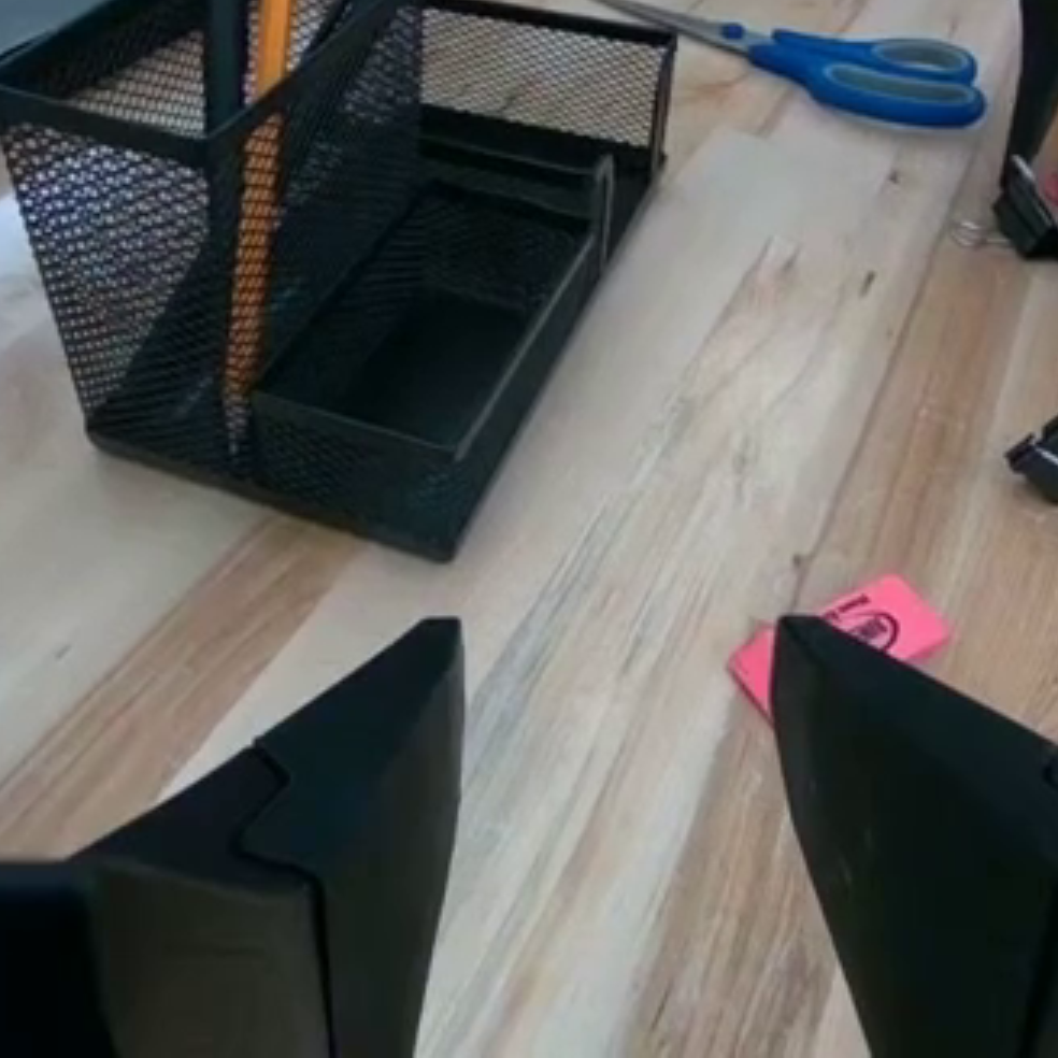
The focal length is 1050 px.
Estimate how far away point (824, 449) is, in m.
0.29
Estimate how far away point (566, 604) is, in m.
0.25
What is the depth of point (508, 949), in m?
0.19
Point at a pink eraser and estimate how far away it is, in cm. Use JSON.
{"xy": [885, 611], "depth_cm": 24.6}
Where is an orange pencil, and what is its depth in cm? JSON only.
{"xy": [233, 395], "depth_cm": 24.3}
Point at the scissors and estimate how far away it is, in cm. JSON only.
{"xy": [898, 79], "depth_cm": 43.5}
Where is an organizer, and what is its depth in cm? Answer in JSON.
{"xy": [462, 117], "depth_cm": 39.5}
